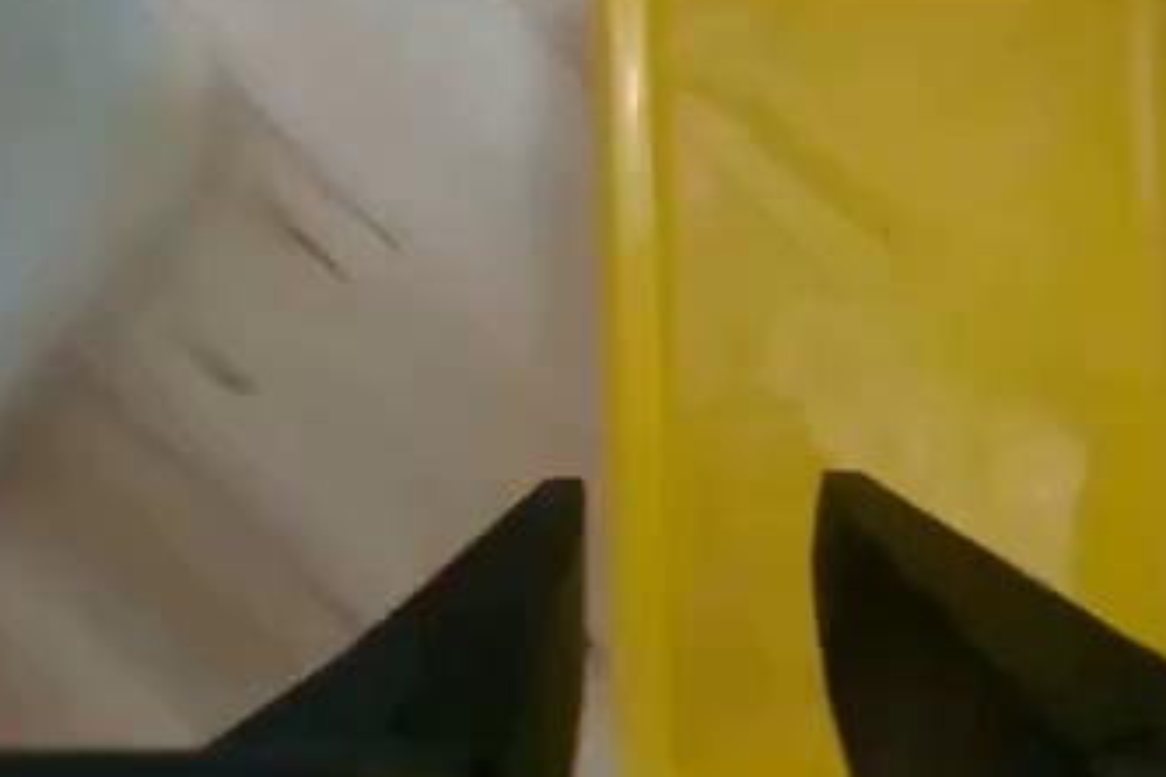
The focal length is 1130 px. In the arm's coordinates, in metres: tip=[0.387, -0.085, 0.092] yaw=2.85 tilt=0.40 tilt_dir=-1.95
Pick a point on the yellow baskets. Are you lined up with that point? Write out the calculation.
Yellow baskets: at (1069, 222)
Where the gripper would land: (673, 502)
Gap right in the image ~ 0.080 m
Gap up in the image ~ 0.043 m
Image right, in the arm's axes = (cos(yaw), sin(yaw)) = (cos(2.85), sin(2.85)) = (-0.958, 0.287)
Image up, in the arm's axes = (-sin(yaw), cos(yaw)) = (-0.287, -0.958)
Move = gap right * image right + gap up * image up = 0.080 * (-0.958, 0.287) + 0.043 * (-0.287, -0.958) = (-0.089, -0.018) m
Target = tip + move = (0.387, -0.085) + (-0.089, -0.018) = (0.298, -0.103) m
Length of the move = sqrt((-0.089)**2 + (-0.018)**2) = 0.091 m
Lined up (within 0.02 m)? 0.091 >= 0.02, so no
